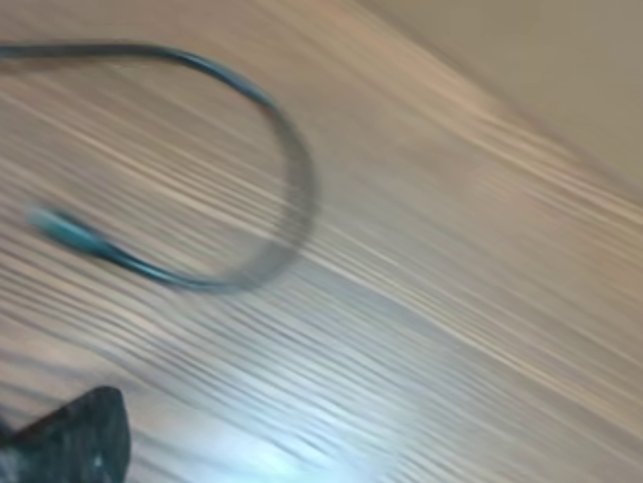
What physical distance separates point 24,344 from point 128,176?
0.276ft

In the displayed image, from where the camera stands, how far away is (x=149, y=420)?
278 mm

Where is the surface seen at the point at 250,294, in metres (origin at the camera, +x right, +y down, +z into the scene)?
(-0.033, 0.025, 0.308)

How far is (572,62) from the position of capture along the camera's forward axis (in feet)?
1.14

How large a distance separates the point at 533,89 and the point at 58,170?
0.27 metres

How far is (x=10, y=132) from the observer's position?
29.1 centimetres

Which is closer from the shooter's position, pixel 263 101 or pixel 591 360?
pixel 263 101

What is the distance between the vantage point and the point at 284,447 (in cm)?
29.4

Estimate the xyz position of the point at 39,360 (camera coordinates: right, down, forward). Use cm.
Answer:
(-11.2, 4.7, 27.0)

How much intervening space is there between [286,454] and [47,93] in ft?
0.65

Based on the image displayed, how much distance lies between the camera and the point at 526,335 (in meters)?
0.36

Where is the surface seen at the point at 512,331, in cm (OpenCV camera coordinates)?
(11.1, 5.2, 35.7)

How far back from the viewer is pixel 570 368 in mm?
365

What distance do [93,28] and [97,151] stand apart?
66mm

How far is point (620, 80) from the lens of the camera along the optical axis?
34.4 cm

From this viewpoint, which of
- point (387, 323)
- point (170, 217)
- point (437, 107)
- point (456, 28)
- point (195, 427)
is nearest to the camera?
point (195, 427)

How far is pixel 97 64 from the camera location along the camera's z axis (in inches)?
12.33

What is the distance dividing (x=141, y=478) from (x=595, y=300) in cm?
28.0

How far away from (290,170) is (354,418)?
12.9 cm

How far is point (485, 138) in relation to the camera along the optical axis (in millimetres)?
391

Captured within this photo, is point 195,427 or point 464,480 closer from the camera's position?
point 195,427

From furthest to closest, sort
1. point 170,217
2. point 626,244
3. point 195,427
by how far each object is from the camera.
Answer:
point 626,244
point 170,217
point 195,427

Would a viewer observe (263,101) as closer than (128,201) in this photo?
No
